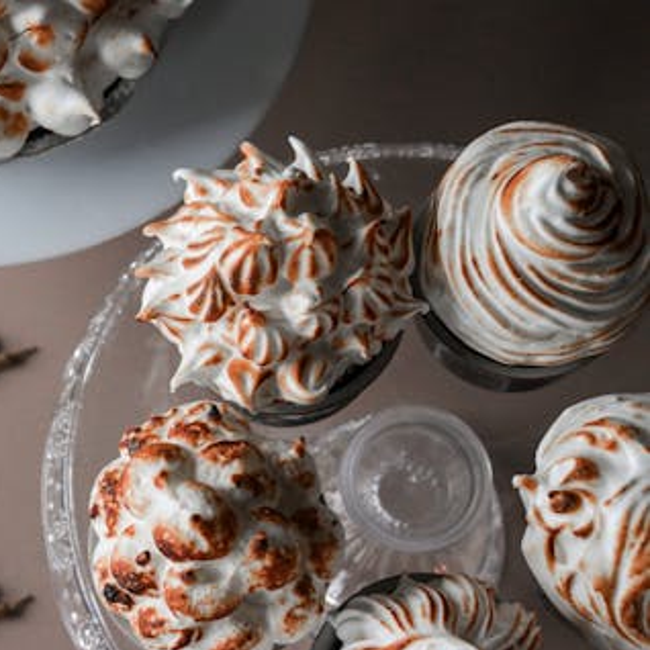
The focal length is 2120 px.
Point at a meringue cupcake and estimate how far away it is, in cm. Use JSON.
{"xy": [281, 285], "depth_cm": 58.5}
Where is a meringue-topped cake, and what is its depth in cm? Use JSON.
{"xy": [211, 538], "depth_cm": 58.2}
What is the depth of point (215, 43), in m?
0.683
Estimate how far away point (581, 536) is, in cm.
58.5
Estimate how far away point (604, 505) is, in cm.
58.1
